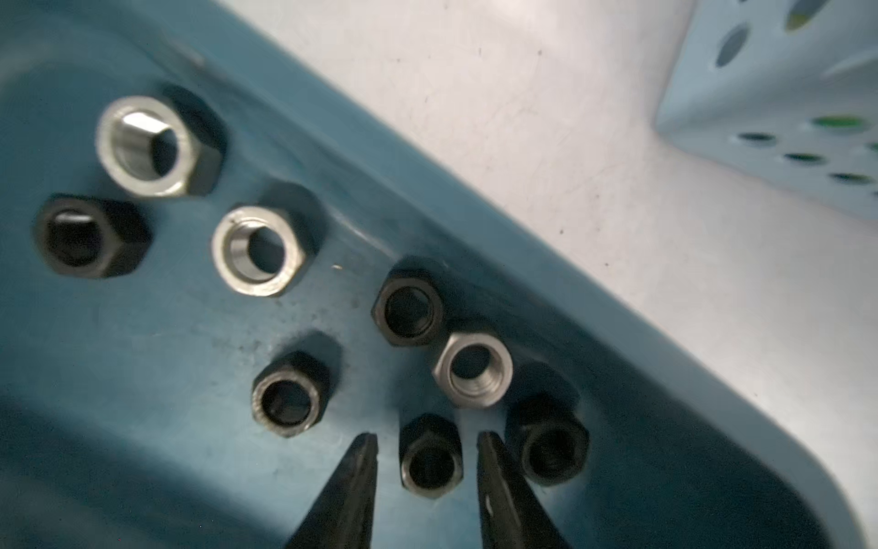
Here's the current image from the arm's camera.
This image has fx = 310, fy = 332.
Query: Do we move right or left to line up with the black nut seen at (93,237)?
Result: left
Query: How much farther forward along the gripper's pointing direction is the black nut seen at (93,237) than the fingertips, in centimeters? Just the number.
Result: 2
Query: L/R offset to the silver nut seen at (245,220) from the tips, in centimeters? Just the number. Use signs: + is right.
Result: -5
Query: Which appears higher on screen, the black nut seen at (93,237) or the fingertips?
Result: the black nut seen at (93,237)
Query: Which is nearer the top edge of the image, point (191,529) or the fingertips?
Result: the fingertips
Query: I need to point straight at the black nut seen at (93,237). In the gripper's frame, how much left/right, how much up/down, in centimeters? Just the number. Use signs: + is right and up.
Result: -10, 6
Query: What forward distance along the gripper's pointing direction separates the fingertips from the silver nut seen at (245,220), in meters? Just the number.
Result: 0.02
